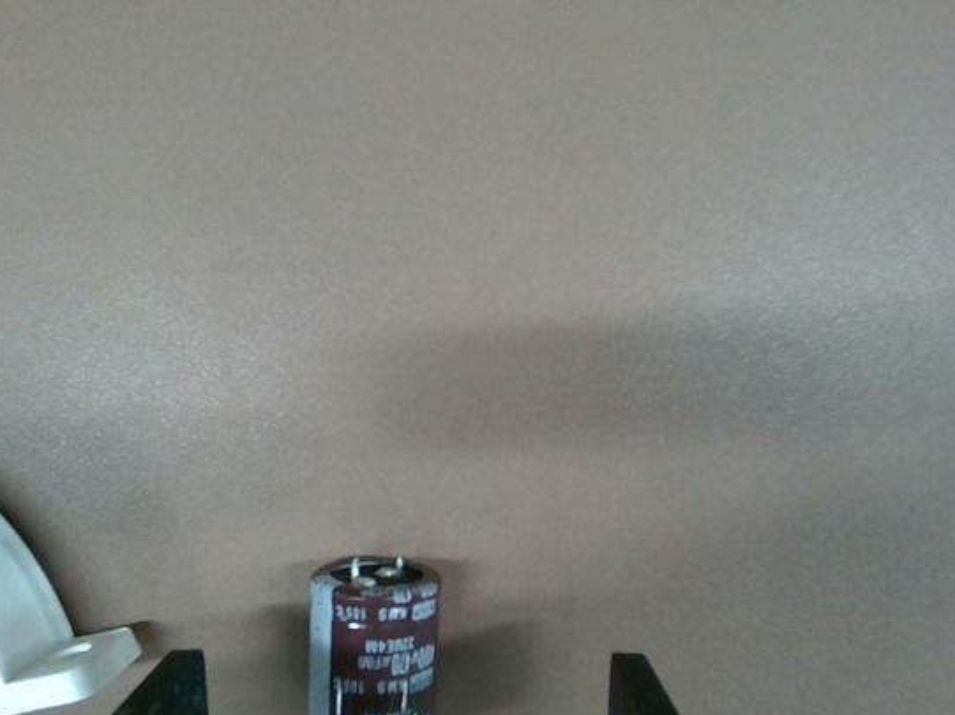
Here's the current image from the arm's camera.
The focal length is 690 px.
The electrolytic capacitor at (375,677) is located 21 mm from the end effector's fingertips.
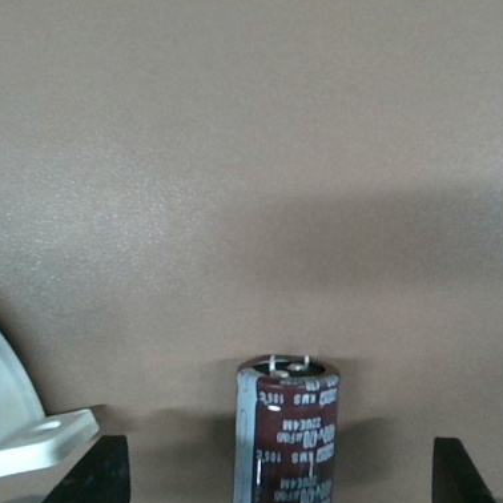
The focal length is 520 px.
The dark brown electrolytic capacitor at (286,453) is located 29 mm from the end effector's fingertips.
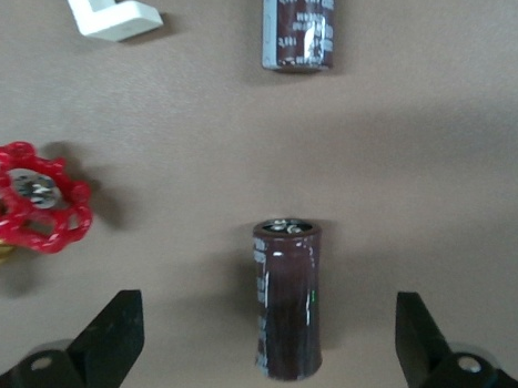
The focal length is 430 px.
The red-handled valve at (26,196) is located 102 mm from the end effector's fingertips.
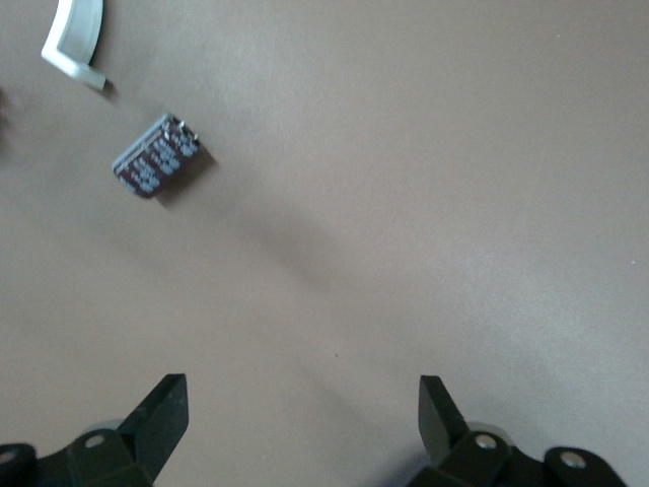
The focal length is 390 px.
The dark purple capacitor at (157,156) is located 155 mm from the end effector's fingertips.
